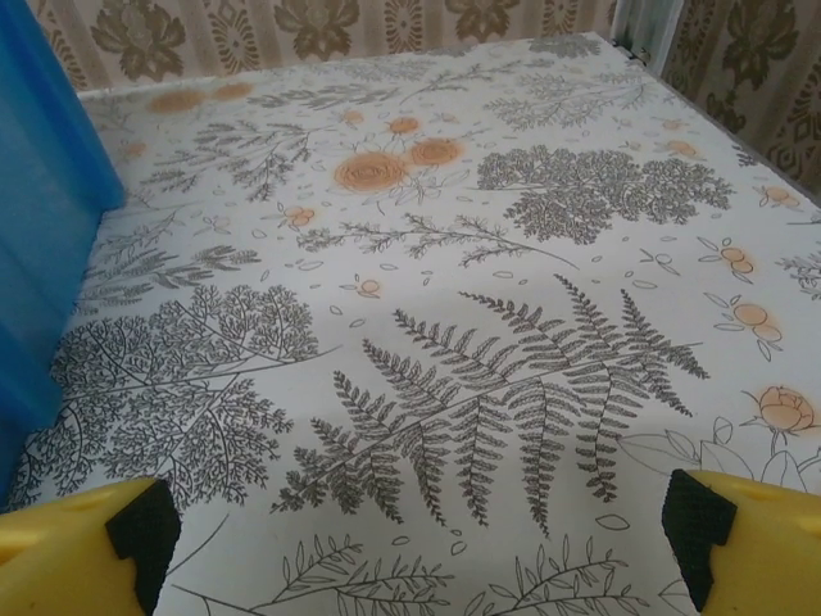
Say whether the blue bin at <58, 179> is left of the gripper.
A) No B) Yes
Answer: B
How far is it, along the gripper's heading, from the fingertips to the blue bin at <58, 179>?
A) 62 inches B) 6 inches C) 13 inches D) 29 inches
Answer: B
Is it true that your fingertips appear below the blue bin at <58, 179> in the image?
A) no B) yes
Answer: B
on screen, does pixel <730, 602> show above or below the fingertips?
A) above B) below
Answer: B
